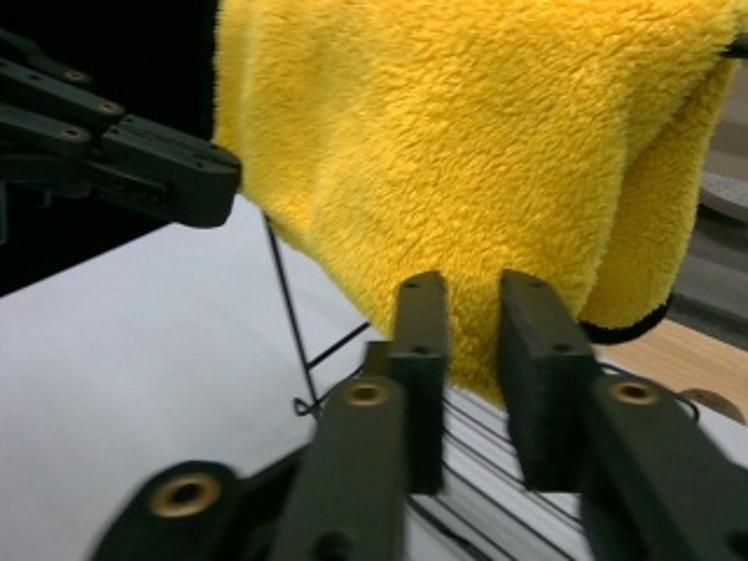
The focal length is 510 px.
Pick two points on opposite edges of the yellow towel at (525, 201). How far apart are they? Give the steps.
Real size: about 13.6 cm
Endpoints: (255, 201), (695, 201)
Size in the image = 695 - 255 = 440 px
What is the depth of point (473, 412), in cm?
35.7
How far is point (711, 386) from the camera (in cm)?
38.6
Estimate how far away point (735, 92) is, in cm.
116.2
